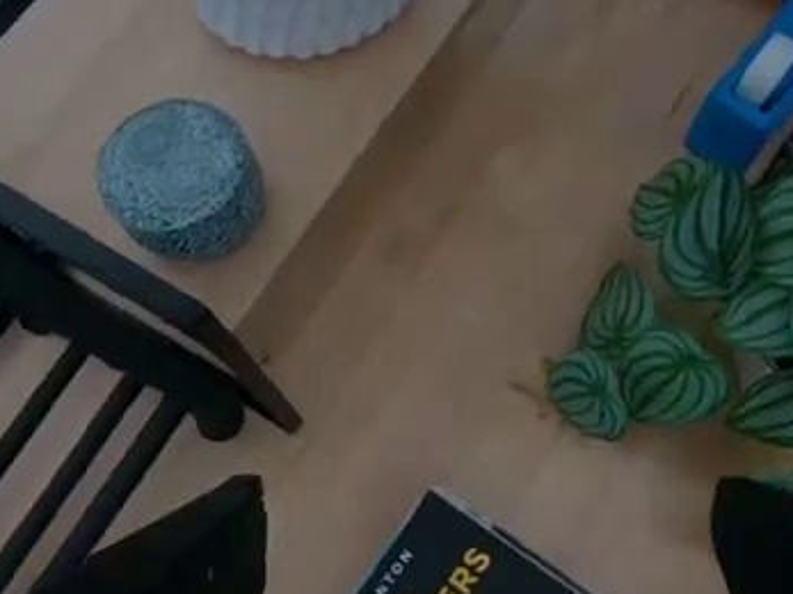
If the photo were mistakenly rotated 180 degrees and then flipped top-to-bottom, which side of centre would the blue tape dispenser be on, left or right? left
If the gripper pushed the blue tape dispenser sideways away from itself, which way would the blue tape dispenser slide, left or right, from the camera's view? right
